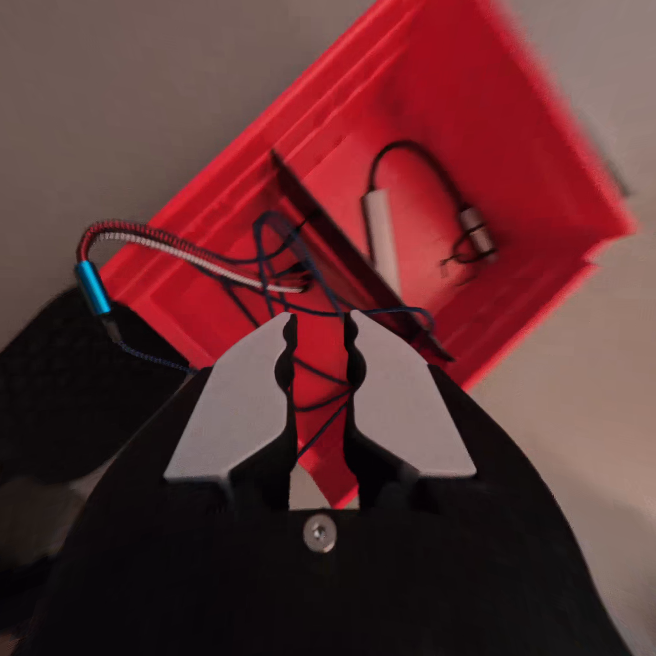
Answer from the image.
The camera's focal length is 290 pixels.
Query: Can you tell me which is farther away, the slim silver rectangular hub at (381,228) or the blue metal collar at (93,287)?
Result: The slim silver rectangular hub
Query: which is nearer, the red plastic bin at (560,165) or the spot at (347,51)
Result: The spot at (347,51)
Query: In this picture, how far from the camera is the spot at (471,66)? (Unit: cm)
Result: About 19.7 cm
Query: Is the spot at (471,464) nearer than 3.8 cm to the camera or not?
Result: No
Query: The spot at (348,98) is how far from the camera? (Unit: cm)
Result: About 21.3 cm
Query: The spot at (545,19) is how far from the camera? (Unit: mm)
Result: About 277 mm
